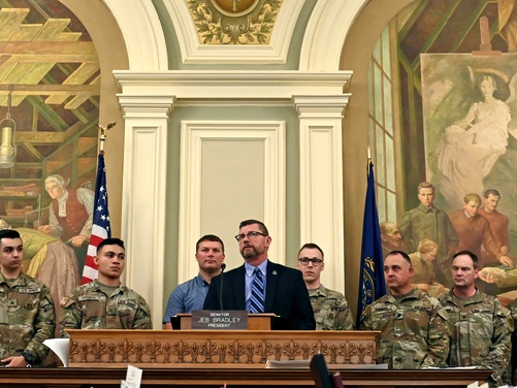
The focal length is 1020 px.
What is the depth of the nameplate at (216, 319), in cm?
516.8
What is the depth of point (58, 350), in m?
5.418
